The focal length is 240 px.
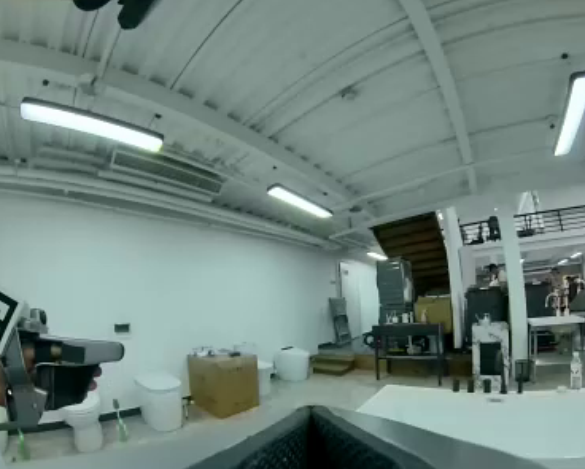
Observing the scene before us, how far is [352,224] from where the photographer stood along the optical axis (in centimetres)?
456.3

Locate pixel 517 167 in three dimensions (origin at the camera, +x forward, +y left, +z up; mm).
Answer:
(2509, -2981, 1093)

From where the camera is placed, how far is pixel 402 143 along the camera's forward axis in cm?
251.1

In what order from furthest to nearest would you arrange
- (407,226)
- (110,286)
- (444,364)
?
1. (407,226)
2. (444,364)
3. (110,286)

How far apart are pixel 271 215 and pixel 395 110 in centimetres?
264.7

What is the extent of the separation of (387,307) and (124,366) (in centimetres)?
393.9

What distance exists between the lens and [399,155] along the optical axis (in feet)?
8.871

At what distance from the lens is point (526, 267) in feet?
19.554

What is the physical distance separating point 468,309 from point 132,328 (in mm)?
4524

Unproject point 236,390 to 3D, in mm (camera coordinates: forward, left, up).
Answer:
(2288, 677, -1702)

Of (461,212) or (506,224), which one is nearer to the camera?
(506,224)

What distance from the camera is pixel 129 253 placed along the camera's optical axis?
2.683 m

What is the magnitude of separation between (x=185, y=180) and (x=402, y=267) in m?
3.476

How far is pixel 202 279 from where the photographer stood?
3.271 meters

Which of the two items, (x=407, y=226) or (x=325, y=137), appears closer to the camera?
(x=325, y=137)

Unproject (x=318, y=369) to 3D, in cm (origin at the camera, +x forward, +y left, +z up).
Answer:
(372.1, -43.3, -235.1)

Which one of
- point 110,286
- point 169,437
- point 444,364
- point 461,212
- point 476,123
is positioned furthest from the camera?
point 461,212

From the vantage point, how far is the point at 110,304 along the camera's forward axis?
235.0cm

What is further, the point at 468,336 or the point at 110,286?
the point at 468,336

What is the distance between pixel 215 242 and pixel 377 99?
2.788 m

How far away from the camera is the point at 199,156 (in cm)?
266.1

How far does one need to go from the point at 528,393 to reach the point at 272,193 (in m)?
2.893

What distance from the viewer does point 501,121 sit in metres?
1.898
